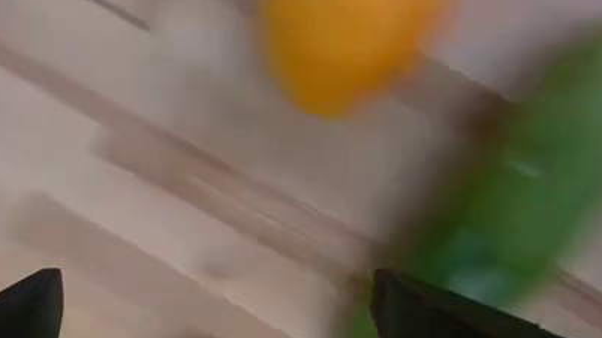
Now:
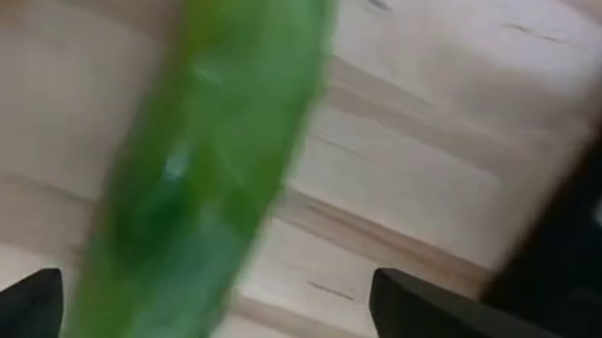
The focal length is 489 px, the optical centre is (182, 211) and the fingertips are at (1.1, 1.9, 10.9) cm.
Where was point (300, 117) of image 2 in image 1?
[592, 213]
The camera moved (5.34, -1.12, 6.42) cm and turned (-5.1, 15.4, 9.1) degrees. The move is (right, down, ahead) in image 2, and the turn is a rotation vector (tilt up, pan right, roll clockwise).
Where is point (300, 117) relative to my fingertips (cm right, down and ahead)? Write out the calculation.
In image 1: (592, 213)
Lens distortion: small
With the camera's turn undone = (592, 213) rotated by (5.1, -15.4, -9.1) degrees = (401, 127)
Parallax in x = 401 − 300 = 101 px
Pixels from centre = 401 − 182 = 219 px
Depth = (focal length × move right − pixels from centre × move ahead) / parallax = (489 × 5.34 − 219 × 6.42) / 101 = (2611.26 − 1405.98) / 101 = 1205.28 / 101 = 11.9 cm
Right of the camera = (x − centre x) × depth / focal length = (300 − 182) × 11.9 / 489 = 2.9 cm
Down from the camera = (y − centre y) × depth / focal length = (117 − 211) × 11.9 / 489 = -2.3 cm
Offset = (right, down, depth) − fingertips = (2.9, -2.3, 11.9) − (1.1, 1.9, 10.9) = (1.8, -4.2, 1.0) cm
Between the fingers? no
